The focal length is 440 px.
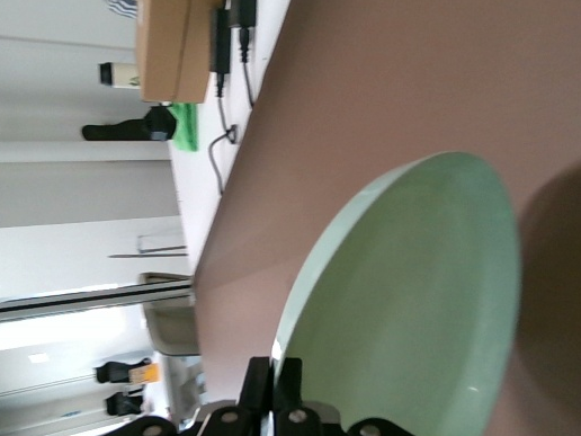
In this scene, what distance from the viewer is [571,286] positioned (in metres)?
0.221

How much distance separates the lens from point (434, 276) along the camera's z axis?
0.657ft

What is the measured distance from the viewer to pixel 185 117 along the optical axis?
108.5cm

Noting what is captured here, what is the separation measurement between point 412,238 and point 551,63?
125 mm

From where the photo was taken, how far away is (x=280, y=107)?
55.2cm

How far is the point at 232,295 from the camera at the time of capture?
836 millimetres

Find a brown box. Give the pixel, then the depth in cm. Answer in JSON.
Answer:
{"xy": [173, 18], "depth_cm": 80.8}

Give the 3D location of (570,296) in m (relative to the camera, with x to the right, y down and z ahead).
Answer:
(0.146, 0.041, 0.222)

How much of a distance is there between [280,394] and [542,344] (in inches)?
7.09

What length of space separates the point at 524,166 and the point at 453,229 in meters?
0.080

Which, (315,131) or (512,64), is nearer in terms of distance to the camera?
(512,64)

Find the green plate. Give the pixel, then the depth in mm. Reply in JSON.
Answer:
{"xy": [411, 305], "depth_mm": 199}

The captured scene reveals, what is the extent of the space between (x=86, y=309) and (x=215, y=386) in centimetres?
41.3

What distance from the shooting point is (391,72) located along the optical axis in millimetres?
342

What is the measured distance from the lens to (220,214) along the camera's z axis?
2.870 ft

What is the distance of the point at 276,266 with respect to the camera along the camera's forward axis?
61.1 centimetres

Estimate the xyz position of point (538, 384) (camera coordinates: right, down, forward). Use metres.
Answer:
(0.141, 0.095, 0.242)

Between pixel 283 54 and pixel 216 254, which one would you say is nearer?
pixel 283 54

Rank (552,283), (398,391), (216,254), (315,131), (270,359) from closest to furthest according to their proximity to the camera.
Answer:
(270,359) → (398,391) → (552,283) → (315,131) → (216,254)
